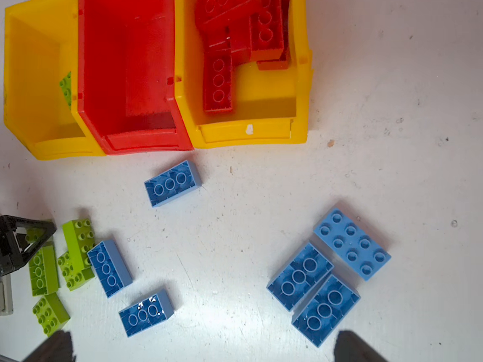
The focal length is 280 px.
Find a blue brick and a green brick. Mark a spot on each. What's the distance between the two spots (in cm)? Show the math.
Blue brick: pixel (362, 254), depth ≈ 26.7 cm
Green brick: pixel (43, 261), depth ≈ 41.2 cm
Gap in the image plane ≈ 38.3 cm
Depth gap = 41.2 - 26.7 = 14.5 cm
Total distance = √(gap in the image plane² + depth gap²) = √(38.3² + 14.5²) = 41.0 cm
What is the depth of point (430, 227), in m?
0.27
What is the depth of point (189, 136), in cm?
30.7
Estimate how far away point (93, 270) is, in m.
0.40
